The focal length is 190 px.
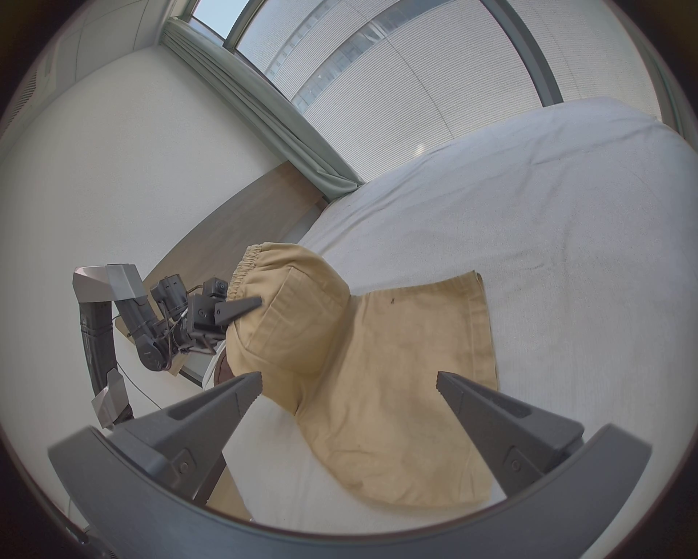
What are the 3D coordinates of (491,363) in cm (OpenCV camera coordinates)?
(14.0, 8.1, 14.7)

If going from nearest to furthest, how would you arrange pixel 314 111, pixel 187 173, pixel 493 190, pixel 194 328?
pixel 194 328, pixel 493 190, pixel 187 173, pixel 314 111

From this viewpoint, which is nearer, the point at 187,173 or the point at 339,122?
the point at 187,173

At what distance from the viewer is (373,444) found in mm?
165

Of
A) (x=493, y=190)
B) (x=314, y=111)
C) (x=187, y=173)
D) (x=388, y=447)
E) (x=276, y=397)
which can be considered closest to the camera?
(x=388, y=447)

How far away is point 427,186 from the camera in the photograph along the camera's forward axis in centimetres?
53.2

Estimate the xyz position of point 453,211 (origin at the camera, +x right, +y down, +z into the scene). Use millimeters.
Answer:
(225, -147, 359)

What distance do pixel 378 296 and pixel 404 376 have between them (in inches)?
5.57

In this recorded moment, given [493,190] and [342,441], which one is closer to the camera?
[342,441]

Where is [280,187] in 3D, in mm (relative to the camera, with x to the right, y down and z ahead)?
(-461, -634, 1165)

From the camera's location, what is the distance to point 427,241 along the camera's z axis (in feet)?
1.15

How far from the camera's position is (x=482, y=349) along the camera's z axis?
16.1 cm

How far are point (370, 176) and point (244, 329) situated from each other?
4.341 feet

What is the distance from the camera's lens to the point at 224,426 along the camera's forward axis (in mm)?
52

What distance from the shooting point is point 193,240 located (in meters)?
0.79

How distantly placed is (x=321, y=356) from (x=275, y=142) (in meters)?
1.40

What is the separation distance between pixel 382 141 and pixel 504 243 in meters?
1.16

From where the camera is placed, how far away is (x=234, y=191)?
0.98 metres

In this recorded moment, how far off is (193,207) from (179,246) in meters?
0.24

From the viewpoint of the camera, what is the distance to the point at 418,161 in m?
0.83

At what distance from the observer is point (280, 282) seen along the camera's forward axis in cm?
22.0

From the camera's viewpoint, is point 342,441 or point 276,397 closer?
point 342,441

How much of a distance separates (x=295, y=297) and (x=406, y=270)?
204mm
